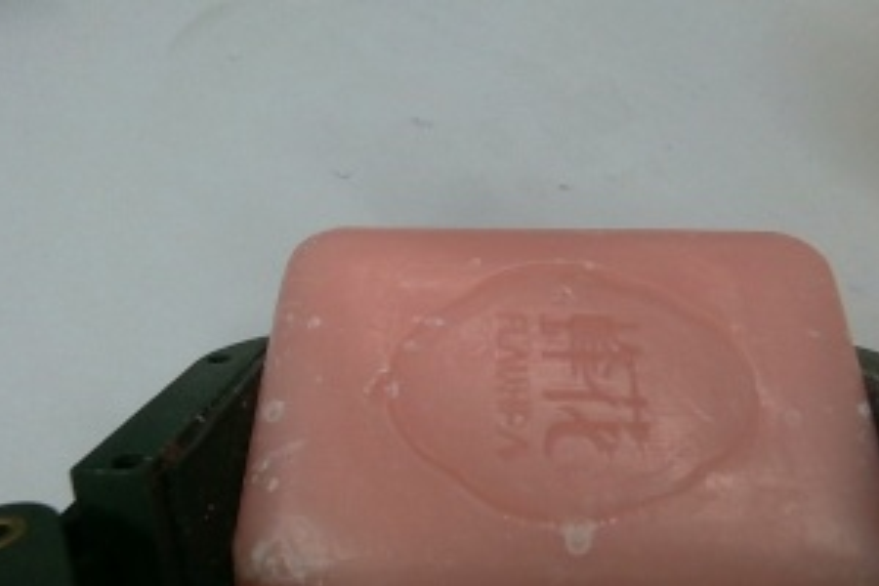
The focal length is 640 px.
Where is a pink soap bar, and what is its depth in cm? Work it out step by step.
Location: (566, 426)
Edge pixels: (257, 428), (875, 434)
Size in the image = √((875 − 257)² + (434 − 428)²) = 618 px
Physical size ≈ 7.1 cm
Depth = focal length × physical size / size in the image = 640 × 7.1 / 618 = 7.4 cm
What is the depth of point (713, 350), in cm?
7.5
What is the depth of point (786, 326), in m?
0.078
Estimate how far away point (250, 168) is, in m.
0.139
